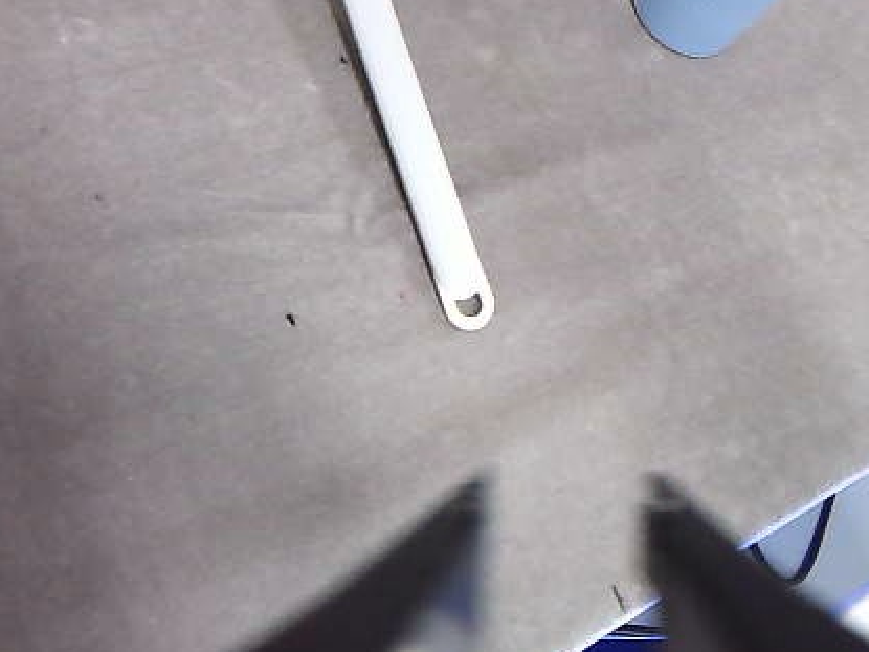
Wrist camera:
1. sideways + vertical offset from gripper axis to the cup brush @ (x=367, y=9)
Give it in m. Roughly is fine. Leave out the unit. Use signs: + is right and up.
[-0.08, +0.05]
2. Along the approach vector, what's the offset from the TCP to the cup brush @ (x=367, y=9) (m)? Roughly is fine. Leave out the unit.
0.29
